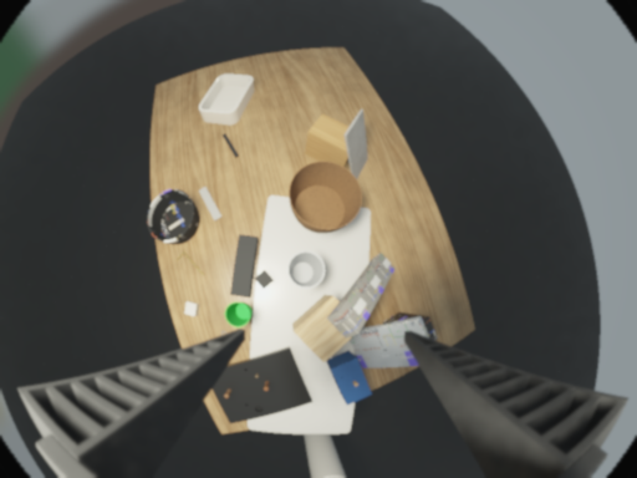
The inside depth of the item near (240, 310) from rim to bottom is 0.068m.
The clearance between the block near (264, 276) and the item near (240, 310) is 0.043m.
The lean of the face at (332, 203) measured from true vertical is 90°.
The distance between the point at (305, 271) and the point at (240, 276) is 0.134m.
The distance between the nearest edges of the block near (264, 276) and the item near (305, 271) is 0.034m.
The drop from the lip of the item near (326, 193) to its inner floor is 0.085m.
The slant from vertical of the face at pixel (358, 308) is 55°.
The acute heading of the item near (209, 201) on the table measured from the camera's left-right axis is 55°.
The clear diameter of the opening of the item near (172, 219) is 0.110m.
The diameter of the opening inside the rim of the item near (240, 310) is 0.043m.
